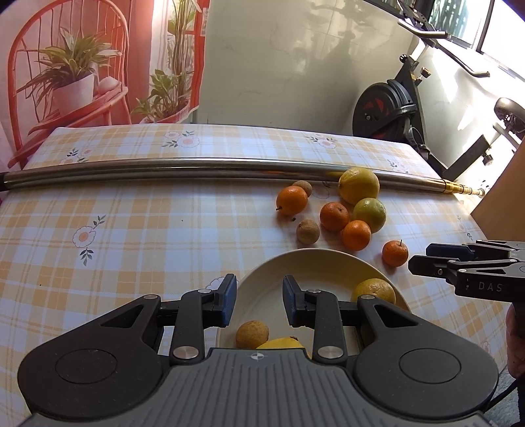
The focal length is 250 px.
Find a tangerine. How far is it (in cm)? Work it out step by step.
Pixel: (356, 233)
Edges: (356, 220), (356, 251)
Size in the image = 251 - 220 = 31 px
Physical size ~ 3.7 cm
Distance = focal length * physical size / size in the image = 250 * 3.7 / 31 = 29.8 cm
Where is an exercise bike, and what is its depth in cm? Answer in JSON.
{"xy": [387, 113], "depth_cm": 106.8}
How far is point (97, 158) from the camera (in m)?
0.33
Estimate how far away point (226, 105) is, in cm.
129.4
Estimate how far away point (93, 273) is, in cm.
20.9
